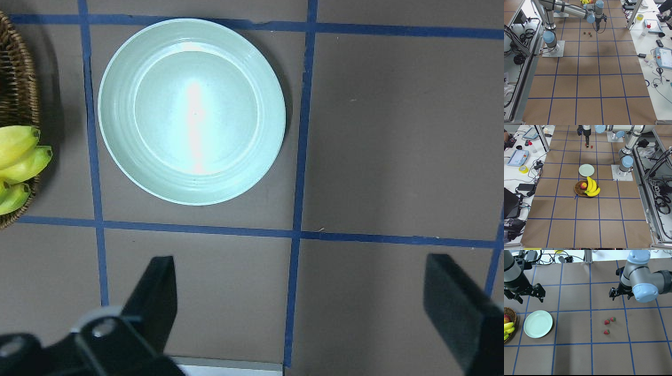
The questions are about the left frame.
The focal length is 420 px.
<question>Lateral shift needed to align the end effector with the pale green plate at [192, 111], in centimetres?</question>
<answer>10.3 cm to the left</answer>
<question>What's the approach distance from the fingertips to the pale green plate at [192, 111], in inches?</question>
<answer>11.9 in</answer>
